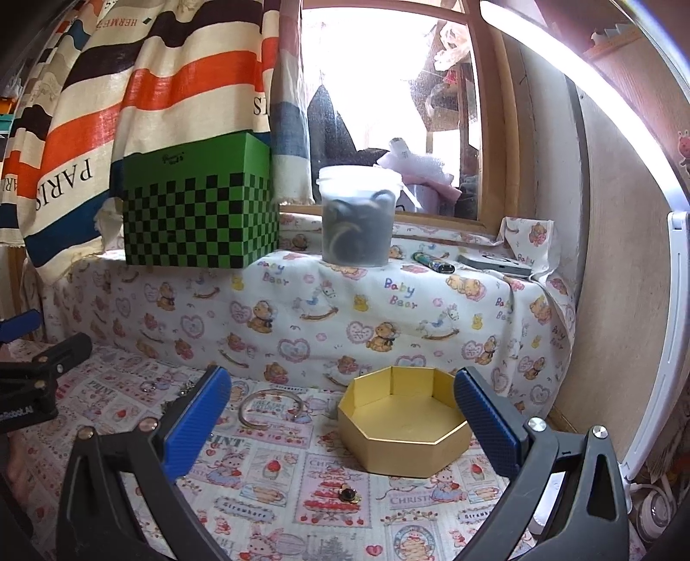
Range to the spot at x=396, y=370? Roughly is fine.
27 cm

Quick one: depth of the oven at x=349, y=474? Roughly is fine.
I don't see an oven.

At which pixel can you see the gold box, and how far away, in centimetres?
x=403, y=424, 23 cm

